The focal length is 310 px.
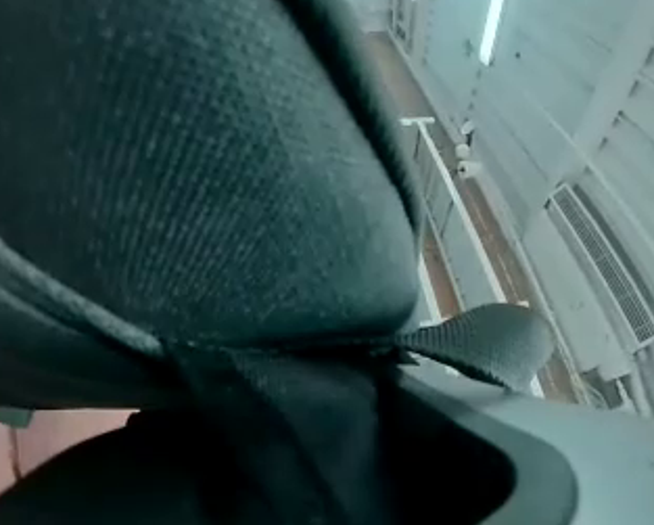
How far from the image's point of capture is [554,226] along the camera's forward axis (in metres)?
2.004

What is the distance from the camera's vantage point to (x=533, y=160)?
2529 mm

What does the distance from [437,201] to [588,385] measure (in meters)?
1.890

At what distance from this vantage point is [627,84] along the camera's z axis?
48.95 inches

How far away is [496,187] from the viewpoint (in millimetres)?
2925

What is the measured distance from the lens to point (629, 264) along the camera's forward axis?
1614 millimetres

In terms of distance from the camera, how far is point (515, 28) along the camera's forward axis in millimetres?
2229

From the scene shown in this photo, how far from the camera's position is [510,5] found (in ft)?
7.052

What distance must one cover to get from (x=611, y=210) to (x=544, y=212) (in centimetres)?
51.2

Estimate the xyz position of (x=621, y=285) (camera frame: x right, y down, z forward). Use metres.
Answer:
(1.824, 0.215, 1.501)

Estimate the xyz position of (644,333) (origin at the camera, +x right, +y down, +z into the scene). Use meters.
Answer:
(1.838, 0.505, 1.334)

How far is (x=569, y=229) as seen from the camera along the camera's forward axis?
185.6 centimetres

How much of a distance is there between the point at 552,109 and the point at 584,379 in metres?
2.224
